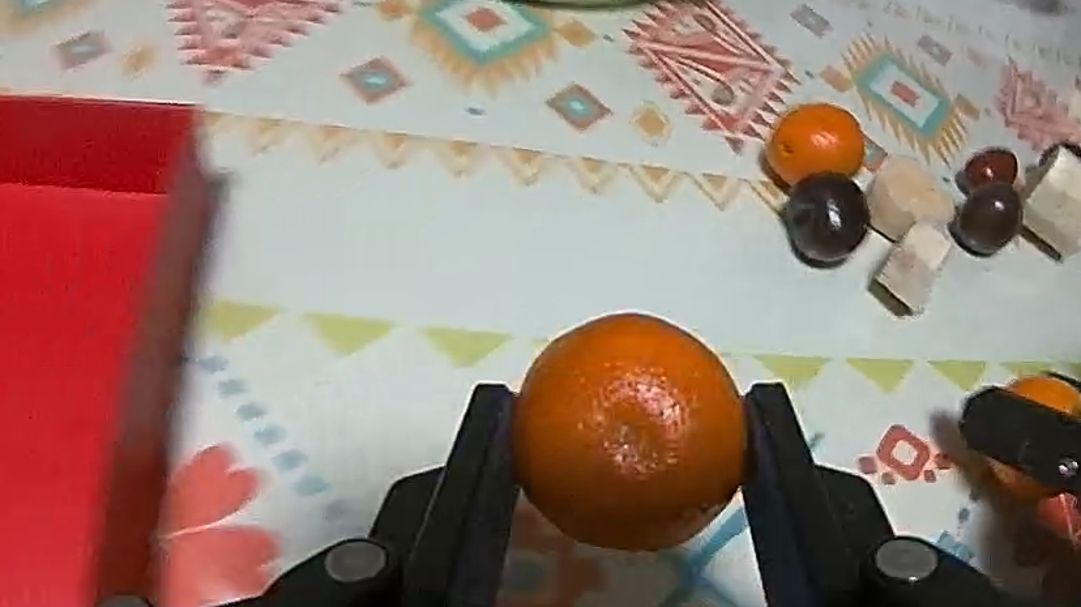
[request] Based on this photo, what's the distance between the dark round fruit located at (829, 212) and the orange located at (626, 411)?
[reply] 6.0 in
[request] How far should the jaws open to grab the dark round fruit located at (829, 212)?
[reply] 1.0 in
[request] How far into the scene is the orange located at (626, 411), counting from the camera?
[reply] 4.1 in
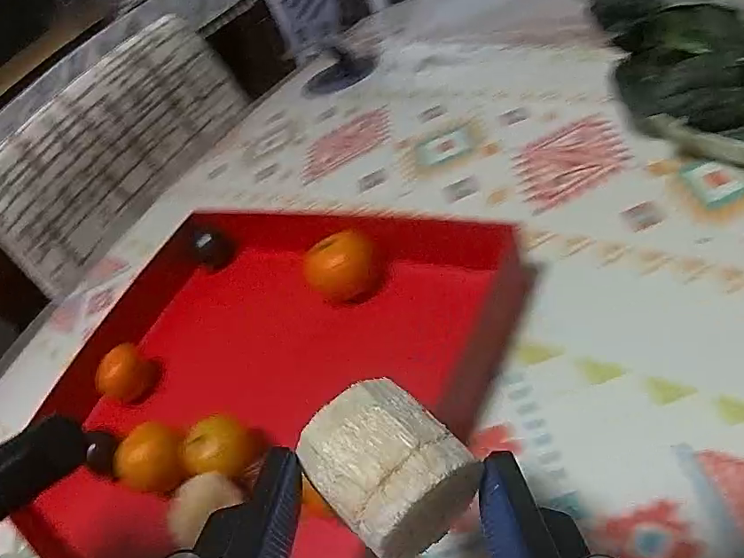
[request] Based on this photo, what's the distance between the red tray located at (243, 339) and the orange located at (341, 263)?
[reply] 3.0 in
[request] How far should the jaws open to grab the orange located at (341, 263)?
[reply] 1.5 in
[request] How far into the scene is the orange located at (341, 263), counting from the camera?
[reply] 10.6 in
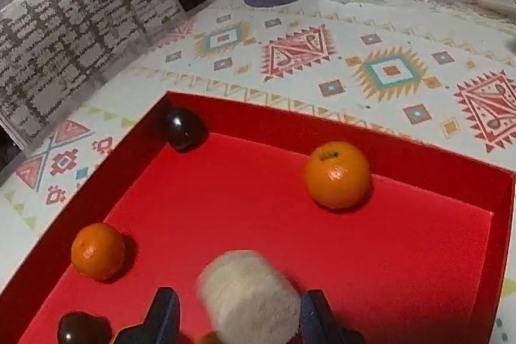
[request] Based on this photo, what's the distance between the dark round fruit located at (186, 132) and the red tray located at (409, 269)?
[reply] 6.5 in
[request] How far into the scene is the red tray located at (409, 269), counting from the camera?
[reply] 6.4 in
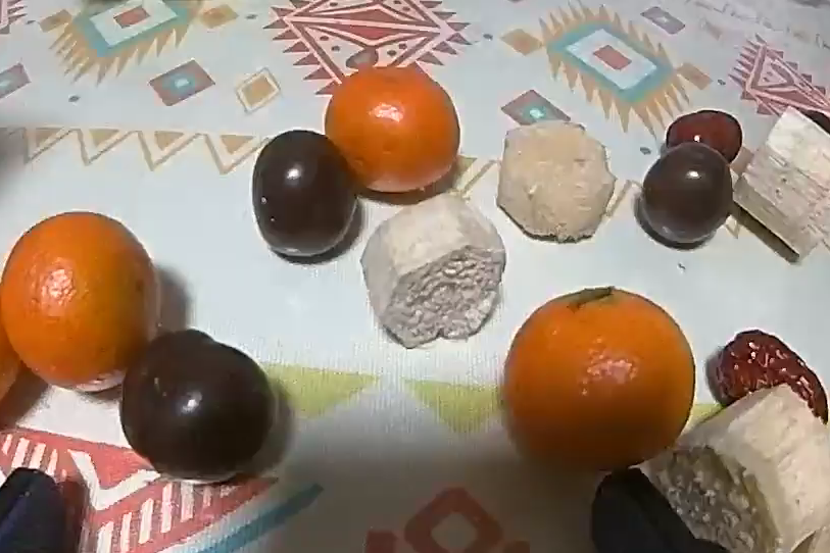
[request] Based on this photo, what's the distance between the big orange located at (81, 284) and the tangerine located at (393, 122)?
[reply] 3.1 in
[request] How far into the scene is the tangerine located at (393, 122), counting from the camera?
[reply] 5.5 in
